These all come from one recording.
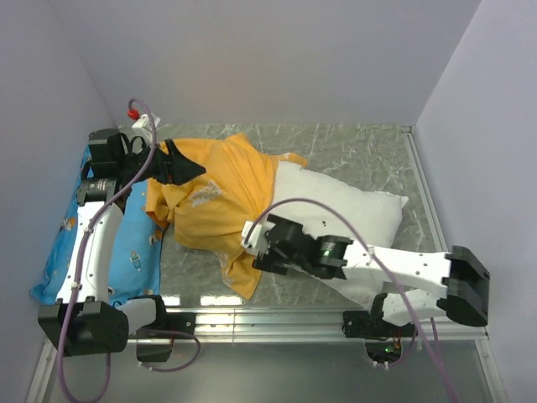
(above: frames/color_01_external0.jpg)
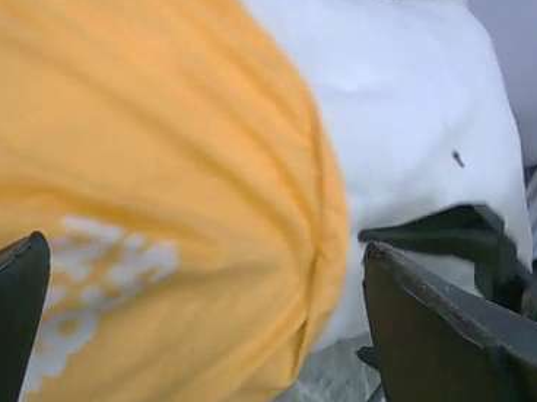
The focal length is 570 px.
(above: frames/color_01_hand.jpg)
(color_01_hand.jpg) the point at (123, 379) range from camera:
268mm.
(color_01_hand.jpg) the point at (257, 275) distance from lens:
313mm.
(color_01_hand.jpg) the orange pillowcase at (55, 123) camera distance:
261mm.
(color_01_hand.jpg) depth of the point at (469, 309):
100mm.
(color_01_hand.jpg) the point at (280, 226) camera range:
328mm.
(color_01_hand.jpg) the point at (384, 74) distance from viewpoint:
431mm.
